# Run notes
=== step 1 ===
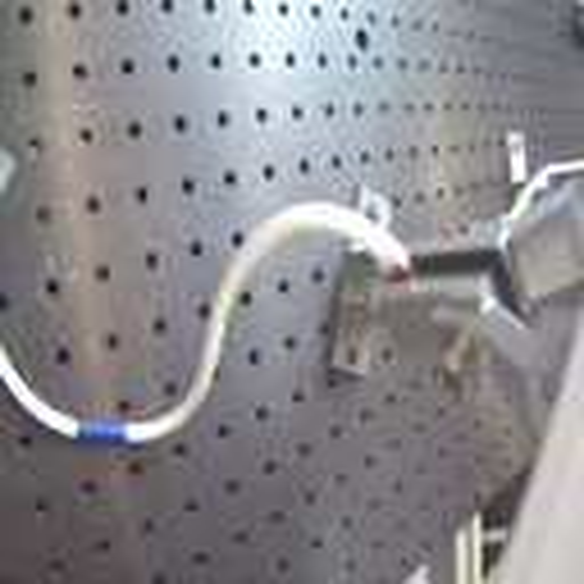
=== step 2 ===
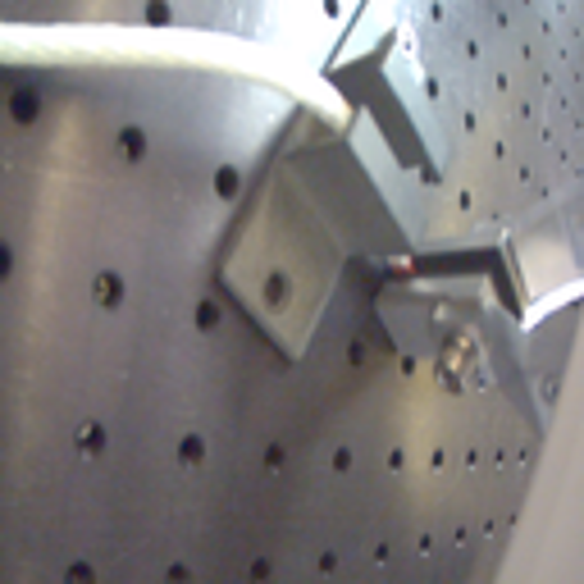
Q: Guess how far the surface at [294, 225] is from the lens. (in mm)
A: 123
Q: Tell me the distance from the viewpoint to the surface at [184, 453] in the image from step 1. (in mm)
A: 240
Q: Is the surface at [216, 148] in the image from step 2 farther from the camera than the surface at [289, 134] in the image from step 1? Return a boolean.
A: false
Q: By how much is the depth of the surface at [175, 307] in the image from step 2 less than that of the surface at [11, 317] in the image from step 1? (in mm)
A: 82
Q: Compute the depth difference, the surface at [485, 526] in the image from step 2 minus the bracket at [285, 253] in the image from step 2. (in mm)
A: 83
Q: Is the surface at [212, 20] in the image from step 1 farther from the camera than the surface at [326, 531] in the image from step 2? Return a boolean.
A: true
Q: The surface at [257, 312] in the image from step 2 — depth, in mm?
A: 117
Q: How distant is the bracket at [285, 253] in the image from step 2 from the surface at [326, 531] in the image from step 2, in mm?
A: 65
